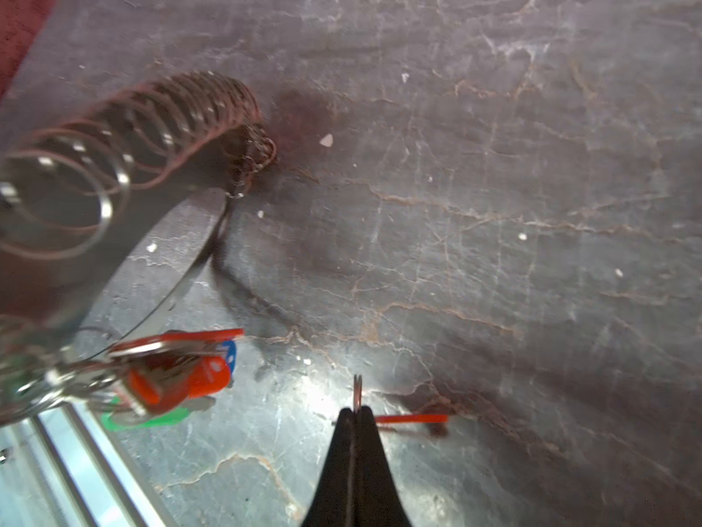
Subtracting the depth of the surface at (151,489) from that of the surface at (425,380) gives -4.5 cm.
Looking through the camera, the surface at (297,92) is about 20.8 cm away.
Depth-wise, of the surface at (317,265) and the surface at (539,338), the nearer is the surface at (539,338).
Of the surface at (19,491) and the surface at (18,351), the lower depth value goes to the surface at (18,351).
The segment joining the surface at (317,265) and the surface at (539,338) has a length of 11.6 cm.
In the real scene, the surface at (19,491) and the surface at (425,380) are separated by 31.7 cm, point to point.
